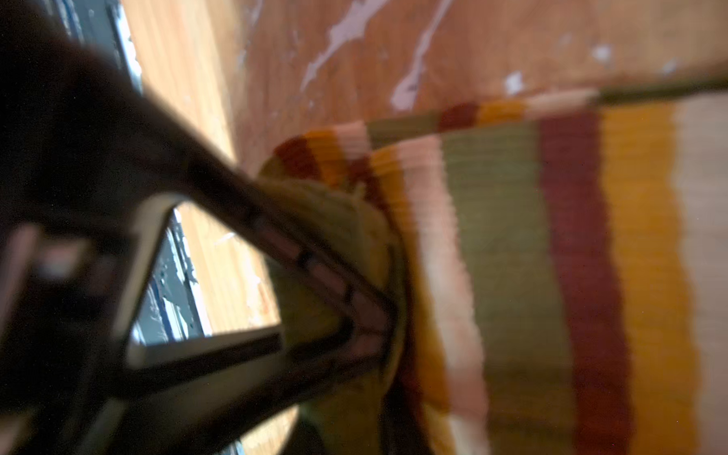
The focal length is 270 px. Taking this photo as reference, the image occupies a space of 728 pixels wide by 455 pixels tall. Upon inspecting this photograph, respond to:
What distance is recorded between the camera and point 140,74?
0.431ft

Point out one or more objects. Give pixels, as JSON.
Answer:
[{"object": "olive sock", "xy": [347, 231]}]

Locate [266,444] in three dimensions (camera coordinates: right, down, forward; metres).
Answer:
(-0.058, 0.120, 0.165)

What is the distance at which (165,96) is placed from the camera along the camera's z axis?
0.412ft

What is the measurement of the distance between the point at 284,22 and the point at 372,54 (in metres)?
0.034

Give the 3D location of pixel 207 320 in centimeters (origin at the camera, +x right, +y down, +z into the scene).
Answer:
(-9.9, 5.5, 17.2)

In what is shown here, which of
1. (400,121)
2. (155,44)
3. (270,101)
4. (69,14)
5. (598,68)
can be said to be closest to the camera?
(598,68)

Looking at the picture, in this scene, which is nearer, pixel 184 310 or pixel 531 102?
pixel 531 102

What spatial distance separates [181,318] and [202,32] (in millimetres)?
171

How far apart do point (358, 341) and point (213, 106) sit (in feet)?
0.342

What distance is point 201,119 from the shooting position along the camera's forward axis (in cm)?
11.6

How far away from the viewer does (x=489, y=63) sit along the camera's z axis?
61mm

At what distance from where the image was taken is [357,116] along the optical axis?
0.261ft

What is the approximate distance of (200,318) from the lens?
0.576 ft

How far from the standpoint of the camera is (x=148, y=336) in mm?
225

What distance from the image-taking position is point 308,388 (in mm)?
62

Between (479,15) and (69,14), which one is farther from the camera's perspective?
(69,14)

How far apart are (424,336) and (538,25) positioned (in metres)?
0.073
